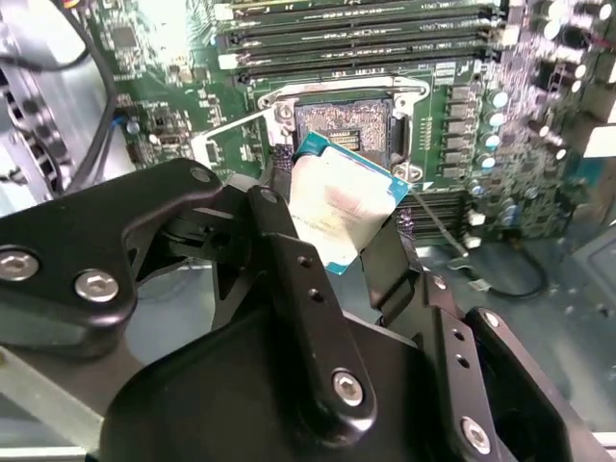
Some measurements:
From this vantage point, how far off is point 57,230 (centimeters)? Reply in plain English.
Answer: The camera is 6.6 centimetres from point 57,230.
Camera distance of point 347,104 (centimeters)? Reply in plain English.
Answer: Roughly 22.9 centimetres from the viewpoint.
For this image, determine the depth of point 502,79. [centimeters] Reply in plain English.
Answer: Its depth is about 22.2 centimetres.
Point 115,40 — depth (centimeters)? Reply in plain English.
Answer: Approximately 21.5 centimetres.
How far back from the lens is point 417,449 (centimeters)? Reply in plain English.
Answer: Roughly 6.6 centimetres.
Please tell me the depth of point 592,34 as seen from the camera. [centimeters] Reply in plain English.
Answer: Roughly 19.5 centimetres from the viewpoint.
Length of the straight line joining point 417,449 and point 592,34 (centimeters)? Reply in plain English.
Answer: Straight line: 22.8 centimetres.
